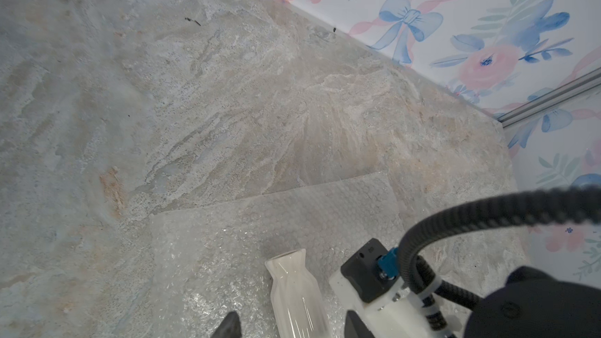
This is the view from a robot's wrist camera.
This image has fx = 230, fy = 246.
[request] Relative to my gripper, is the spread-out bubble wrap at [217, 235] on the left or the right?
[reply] left
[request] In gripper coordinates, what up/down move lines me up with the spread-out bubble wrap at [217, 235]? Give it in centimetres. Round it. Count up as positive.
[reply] -10
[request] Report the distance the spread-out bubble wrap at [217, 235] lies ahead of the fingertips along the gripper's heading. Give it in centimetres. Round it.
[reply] 18
